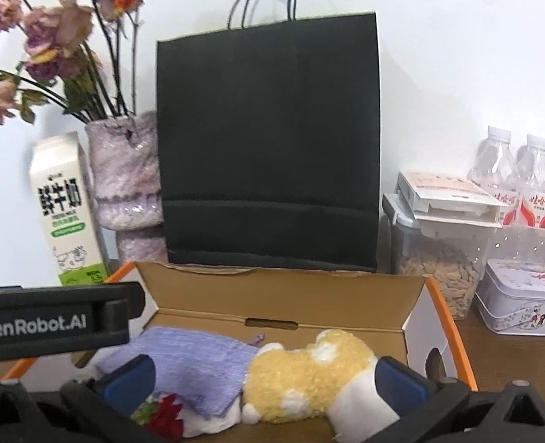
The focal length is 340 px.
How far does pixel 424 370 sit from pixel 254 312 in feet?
0.620

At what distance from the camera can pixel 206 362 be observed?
0.271 meters

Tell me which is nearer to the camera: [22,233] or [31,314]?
[31,314]

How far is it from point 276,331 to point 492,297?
0.831 ft

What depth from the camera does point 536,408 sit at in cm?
5.7

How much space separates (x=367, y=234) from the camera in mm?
334

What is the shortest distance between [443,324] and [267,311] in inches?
7.30

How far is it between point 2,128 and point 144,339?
2.135 feet

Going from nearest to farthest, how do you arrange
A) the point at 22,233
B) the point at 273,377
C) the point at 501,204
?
the point at 273,377, the point at 501,204, the point at 22,233

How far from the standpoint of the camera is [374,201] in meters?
0.321

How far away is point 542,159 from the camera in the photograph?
338 mm

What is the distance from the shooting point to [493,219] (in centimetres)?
28.8

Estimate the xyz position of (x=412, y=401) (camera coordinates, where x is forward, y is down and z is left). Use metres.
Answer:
(0.089, 0.055, -0.045)

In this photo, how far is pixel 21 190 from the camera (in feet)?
1.995

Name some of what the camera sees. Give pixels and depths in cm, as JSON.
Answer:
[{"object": "yellow-and-white plush toy", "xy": [310, 380], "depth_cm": 21.4}, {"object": "lilac fabric pouch", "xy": [192, 360], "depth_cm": 27.5}, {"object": "open cardboard box", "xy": [283, 296], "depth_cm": 34.3}, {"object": "tin", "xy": [521, 296], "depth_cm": 29.1}, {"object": "snack jar", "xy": [437, 264], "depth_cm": 32.6}]

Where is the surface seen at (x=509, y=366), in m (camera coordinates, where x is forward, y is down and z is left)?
(0.260, 0.137, -0.247)

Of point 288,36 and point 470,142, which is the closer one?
point 288,36

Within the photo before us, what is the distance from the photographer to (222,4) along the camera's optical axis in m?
0.405
